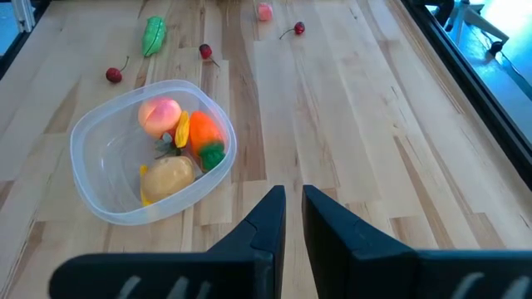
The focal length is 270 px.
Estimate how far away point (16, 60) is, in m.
0.45
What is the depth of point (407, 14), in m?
0.54
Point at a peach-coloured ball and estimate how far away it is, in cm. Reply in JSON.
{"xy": [160, 110], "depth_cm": 33.3}
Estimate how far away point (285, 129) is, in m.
0.38
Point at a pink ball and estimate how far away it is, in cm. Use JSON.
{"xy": [267, 13], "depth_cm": 52.0}
